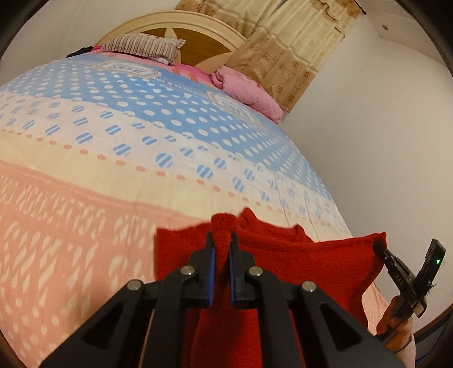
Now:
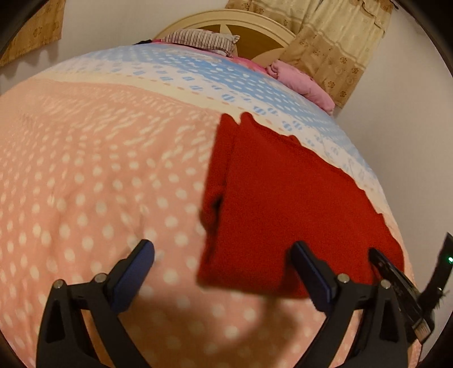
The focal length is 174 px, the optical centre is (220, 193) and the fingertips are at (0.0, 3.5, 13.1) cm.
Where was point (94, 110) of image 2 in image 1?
[7, 239]
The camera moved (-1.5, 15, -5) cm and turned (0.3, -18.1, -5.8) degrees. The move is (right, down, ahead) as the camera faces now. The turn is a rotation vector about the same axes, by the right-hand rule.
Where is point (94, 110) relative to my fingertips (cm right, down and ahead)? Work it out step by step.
Same point in image 1: (7, 239)
Lens distortion: too large to triangulate
Depth ≈ 18.3 cm
Right of the camera ≈ -18.6 cm
Down from the camera ≈ -12.1 cm
From the fingertips = (right, down, depth) - fingertips = (-18.6, -12.1, 18.3) - (0.0, 3.5, 13.1) = (-18.6, -15.6, 5.2) cm
Between the fingers? no
